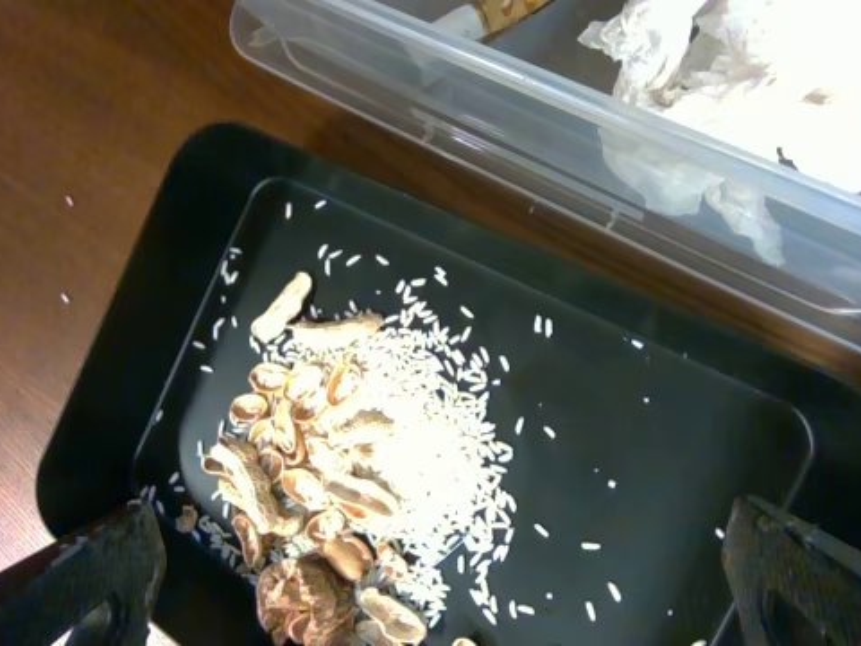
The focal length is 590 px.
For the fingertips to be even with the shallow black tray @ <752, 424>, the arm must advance 9.2 cm.
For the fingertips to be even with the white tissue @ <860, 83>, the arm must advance 12.1 cm.
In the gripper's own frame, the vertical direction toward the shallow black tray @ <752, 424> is down.
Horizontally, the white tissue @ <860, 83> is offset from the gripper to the right.
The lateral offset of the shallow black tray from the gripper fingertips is 10.4 cm to the right.
